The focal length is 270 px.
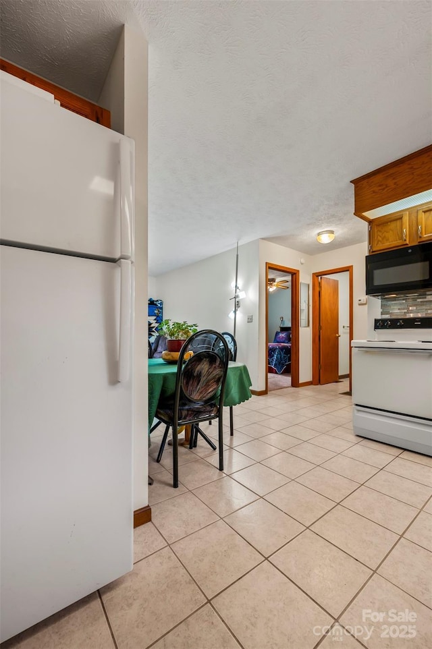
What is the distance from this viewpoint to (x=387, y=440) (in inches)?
96.7

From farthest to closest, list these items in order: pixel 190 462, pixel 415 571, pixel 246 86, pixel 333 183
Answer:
pixel 333 183
pixel 190 462
pixel 246 86
pixel 415 571

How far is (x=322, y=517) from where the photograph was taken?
1493 mm

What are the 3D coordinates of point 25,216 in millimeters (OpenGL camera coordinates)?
(-597, 338, -856)

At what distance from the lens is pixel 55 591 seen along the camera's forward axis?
911 mm

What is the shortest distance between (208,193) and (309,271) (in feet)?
9.67

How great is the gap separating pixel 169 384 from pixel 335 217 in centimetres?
309

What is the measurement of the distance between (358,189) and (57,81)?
2615 mm

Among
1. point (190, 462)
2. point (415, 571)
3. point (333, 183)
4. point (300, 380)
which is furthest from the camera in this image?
point (300, 380)

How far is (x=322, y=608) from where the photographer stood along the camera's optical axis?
101cm

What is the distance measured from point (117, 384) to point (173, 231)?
11.6ft

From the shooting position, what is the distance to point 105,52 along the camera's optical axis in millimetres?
1505

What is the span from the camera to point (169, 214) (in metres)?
3.55

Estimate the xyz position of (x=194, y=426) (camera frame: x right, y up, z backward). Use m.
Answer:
(-0.19, -0.91, -2.44)

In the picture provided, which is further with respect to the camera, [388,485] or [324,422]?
[324,422]

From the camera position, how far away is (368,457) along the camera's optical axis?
87.0 inches

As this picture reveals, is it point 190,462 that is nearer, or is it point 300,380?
point 190,462

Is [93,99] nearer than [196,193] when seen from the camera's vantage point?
Yes

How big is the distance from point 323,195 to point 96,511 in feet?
10.9

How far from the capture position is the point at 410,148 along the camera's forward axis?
2234 mm

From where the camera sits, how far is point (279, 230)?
13.2ft

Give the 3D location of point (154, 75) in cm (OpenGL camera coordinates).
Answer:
(-37, 149, -163)

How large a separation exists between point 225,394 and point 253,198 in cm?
221
